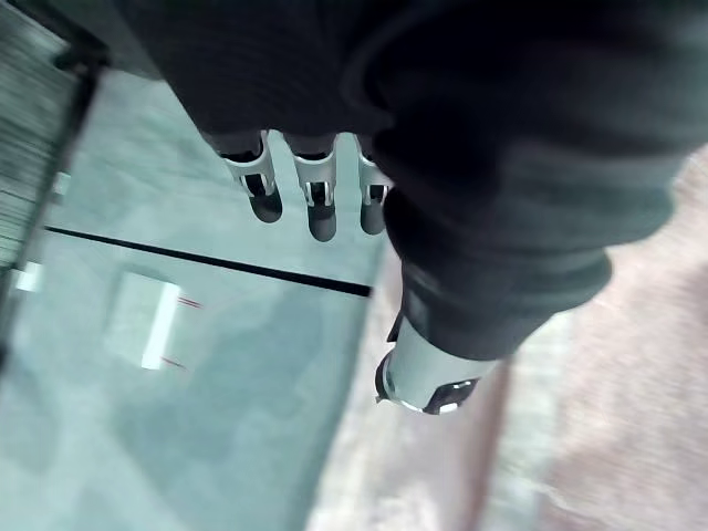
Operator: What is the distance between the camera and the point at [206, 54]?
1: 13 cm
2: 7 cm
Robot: 2
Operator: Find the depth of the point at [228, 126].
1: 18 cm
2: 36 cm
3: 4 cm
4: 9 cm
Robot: 4
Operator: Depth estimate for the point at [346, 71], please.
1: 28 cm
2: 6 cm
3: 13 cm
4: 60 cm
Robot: 2
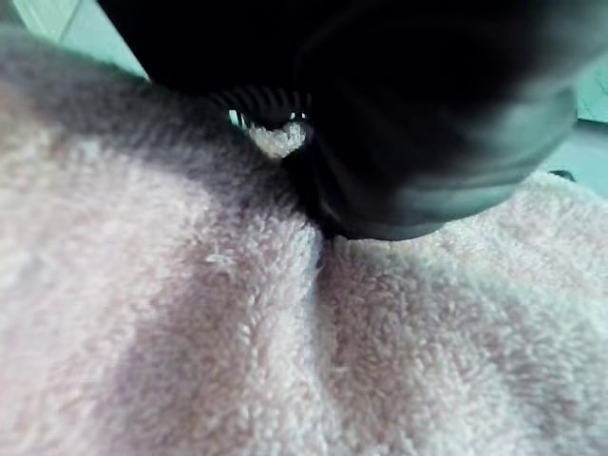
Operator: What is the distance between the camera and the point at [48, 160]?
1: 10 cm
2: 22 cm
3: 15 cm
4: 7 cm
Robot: 4
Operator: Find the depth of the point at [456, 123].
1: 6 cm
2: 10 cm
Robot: 1
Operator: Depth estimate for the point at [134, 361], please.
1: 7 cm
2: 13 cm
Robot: 1
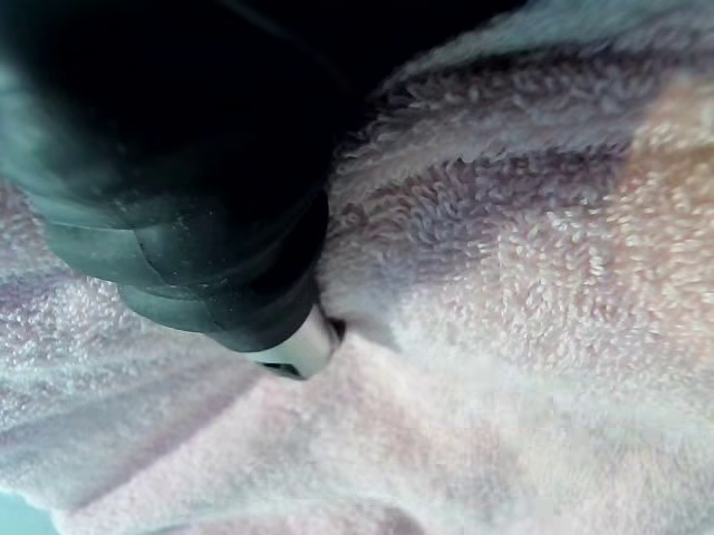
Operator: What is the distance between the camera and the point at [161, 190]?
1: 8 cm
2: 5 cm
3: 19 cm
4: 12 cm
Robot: 2
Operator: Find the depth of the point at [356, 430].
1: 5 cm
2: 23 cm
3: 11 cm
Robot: 3
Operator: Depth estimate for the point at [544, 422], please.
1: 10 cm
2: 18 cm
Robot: 1
